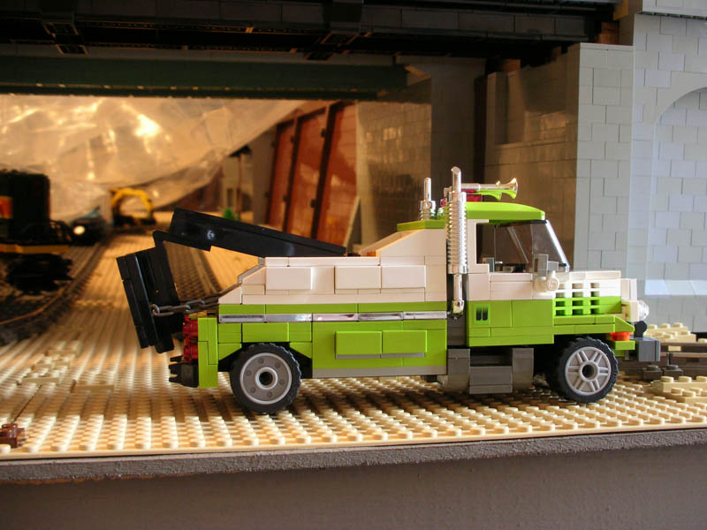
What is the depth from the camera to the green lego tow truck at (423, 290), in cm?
35.3
